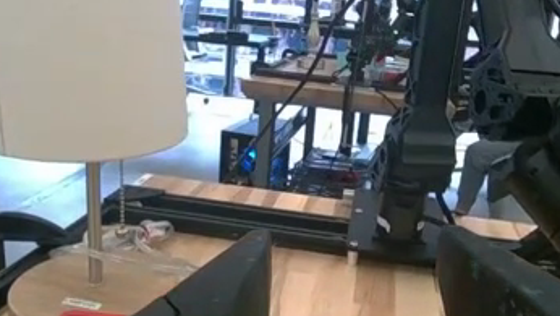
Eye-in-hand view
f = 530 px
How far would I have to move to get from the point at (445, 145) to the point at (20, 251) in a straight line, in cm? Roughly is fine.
I get 48 centimeters.
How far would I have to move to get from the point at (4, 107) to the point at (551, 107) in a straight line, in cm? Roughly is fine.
I get 36 centimeters.
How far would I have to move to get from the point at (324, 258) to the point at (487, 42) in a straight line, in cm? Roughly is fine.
I get 33 centimeters.
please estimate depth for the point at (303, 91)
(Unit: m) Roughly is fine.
Close to 1.94 meters.
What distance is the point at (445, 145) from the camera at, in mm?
The camera is 568 millimeters from the point at (445, 145).
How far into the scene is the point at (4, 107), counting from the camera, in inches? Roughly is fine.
Roughly 14 inches from the viewpoint.
